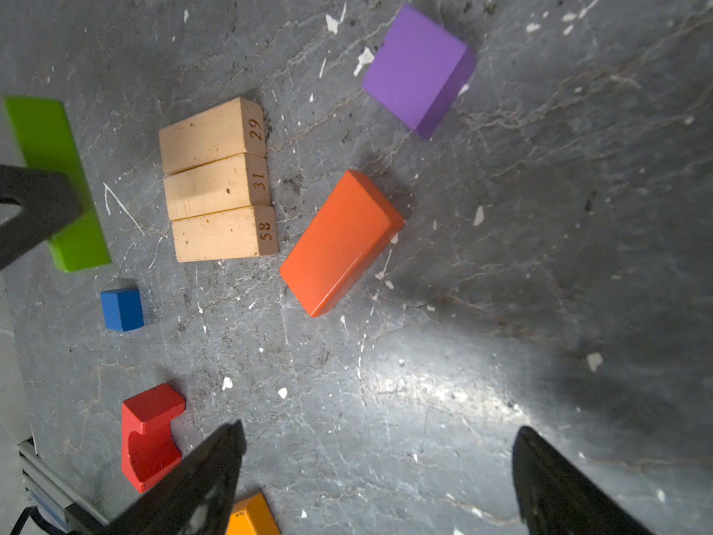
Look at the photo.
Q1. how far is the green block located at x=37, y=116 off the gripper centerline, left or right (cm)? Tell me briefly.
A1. 12.2 centimeters left.

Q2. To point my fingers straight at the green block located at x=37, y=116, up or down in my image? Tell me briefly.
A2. Shift up, then it points at the green block located at x=37, y=116.

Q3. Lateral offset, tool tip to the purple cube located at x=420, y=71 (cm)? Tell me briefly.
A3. Best guess: 1.7 centimeters right.

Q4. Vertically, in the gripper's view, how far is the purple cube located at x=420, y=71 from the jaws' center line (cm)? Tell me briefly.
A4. Target offset 9.8 centimeters up.

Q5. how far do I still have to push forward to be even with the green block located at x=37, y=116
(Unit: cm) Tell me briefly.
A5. Close to 6.0 centimeters.

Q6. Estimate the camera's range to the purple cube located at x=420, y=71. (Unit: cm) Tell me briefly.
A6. The purple cube located at x=420, y=71 sits about 10.4 centimeters away.

